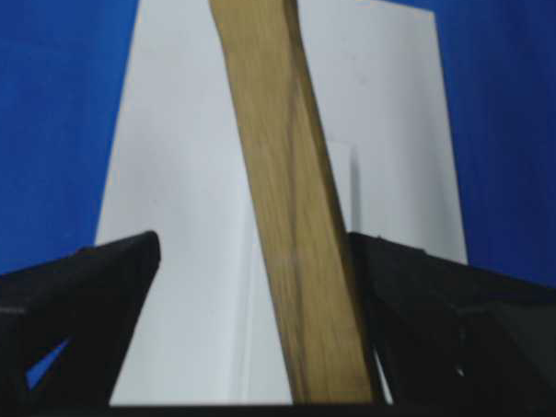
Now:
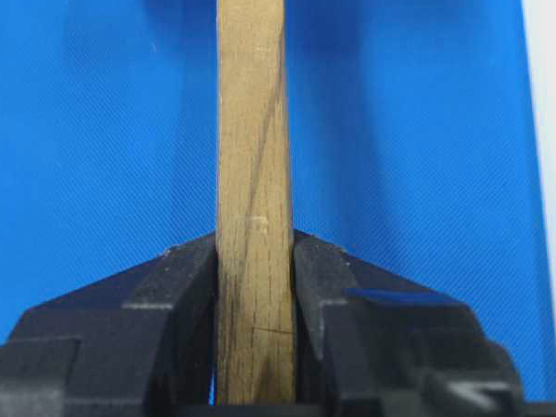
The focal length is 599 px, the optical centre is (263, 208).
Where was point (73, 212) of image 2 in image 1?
out of view
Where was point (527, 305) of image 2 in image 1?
out of view
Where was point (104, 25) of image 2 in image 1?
out of view
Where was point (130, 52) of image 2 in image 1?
out of view
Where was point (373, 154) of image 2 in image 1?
out of view
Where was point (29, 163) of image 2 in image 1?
out of view
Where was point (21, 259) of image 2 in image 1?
out of view
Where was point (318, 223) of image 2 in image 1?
out of view
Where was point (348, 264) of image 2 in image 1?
on the gripper
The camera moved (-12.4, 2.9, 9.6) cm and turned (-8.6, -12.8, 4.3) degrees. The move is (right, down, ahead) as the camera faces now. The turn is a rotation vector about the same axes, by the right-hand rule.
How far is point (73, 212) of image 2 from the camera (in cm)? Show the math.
Same point in image 1: out of view, so can't triangulate
Depth by eye ≈ 21.8 cm
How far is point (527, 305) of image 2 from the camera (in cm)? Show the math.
Same point in image 1: out of view, so can't triangulate
Depth by eye ≈ 20.5 cm
